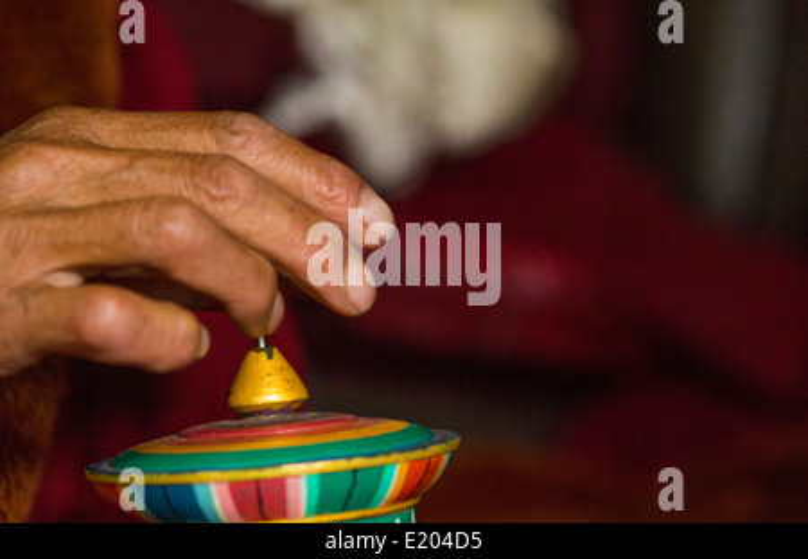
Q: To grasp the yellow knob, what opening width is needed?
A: 19 mm
